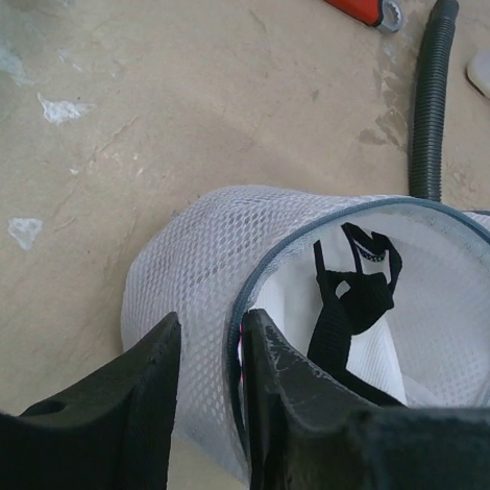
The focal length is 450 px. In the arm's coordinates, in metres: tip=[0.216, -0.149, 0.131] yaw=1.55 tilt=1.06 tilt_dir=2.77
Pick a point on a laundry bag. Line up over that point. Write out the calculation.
Laundry bag: pixel (392, 280)
Where the gripper would land: (196, 318)
Error right in the image: about 0.115 m
Error up in the image: about 0.017 m
Image right, in the arm's axes = (cos(yaw), sin(yaw)) = (cos(1.55), sin(1.55)) = (0.021, 1.000)
Image up, in the arm's axes = (-sin(yaw), cos(yaw)) = (-1.000, 0.021)
Move = error right * image right + error up * image up = 0.115 * (0.021, 1.000) + 0.017 * (-1.000, 0.021) = (-0.015, 0.115) m
Target = tip + move = (0.216, -0.149) + (-0.015, 0.115) = (0.201, -0.034) m
Length of the move = sqrt((-0.015)^2 + 0.115^2) = 0.116 m
Already lined up (within 0.02 m)? 0.116 >= 0.02, so no
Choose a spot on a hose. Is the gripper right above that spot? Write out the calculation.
Hose: pixel (429, 106)
Where the gripper would land: (196, 318)
Error right in the image: about 0.257 m
Error up in the image: about 0.174 m
Image right, in the arm's axes = (cos(yaw), sin(yaw)) = (cos(1.55), sin(1.55)) = (0.021, 1.000)
Image up, in the arm's axes = (-sin(yaw), cos(yaw)) = (-1.000, 0.021)
Move = error right * image right + error up * image up = 0.257 * (0.021, 1.000) + 0.174 * (-1.000, 0.021) = (-0.169, 0.261) m
Target = tip + move = (0.216, -0.149) + (-0.169, 0.261) = (0.047, 0.112) m
Length of the move = sqrt((-0.169)^2 + 0.261^2) = 0.311 m
Lined up (within 0.02 m)? 0.311 >= 0.02, so no
